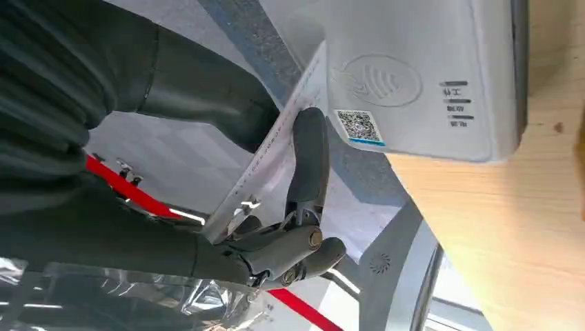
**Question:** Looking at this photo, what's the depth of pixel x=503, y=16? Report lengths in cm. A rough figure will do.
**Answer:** 8 centimetres.

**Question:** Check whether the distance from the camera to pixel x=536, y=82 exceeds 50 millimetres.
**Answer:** Yes.

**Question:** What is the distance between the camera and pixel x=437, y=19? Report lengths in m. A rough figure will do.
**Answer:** 0.08 metres.

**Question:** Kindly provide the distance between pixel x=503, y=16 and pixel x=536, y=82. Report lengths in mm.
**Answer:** 46 millimetres.

